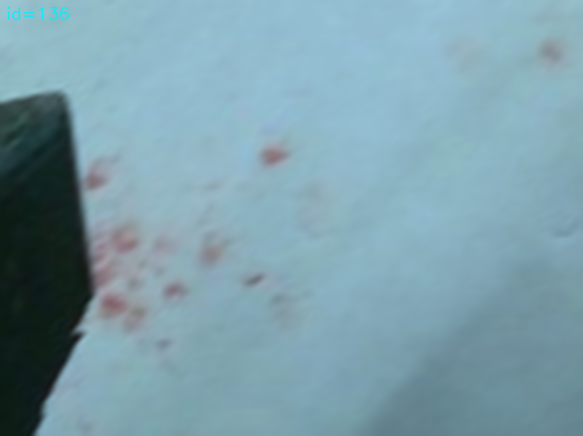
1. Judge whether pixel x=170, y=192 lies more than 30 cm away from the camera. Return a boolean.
False
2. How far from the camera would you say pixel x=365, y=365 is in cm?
~12.8 cm
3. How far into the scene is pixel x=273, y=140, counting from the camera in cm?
~15.1 cm
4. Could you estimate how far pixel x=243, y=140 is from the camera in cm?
~15.3 cm
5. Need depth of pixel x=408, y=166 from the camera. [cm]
~13.9 cm
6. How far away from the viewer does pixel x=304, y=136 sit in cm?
~14.9 cm
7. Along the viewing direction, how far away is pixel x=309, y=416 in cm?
~12.7 cm
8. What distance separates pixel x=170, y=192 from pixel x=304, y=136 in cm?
~2.4 cm
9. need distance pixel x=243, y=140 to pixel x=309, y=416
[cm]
~4.8 cm
